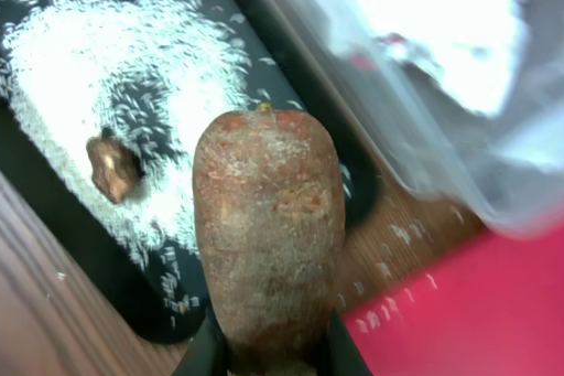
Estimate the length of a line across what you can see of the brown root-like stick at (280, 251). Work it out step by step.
Actual size ≈ 2.9 cm
Endpoints: (200, 256), (340, 249)
Size in pixels = √((340 - 200)² + (256 - 249)²) = 140 px
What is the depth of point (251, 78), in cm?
24.2
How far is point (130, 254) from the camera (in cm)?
25.9
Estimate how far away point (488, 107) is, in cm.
23.1
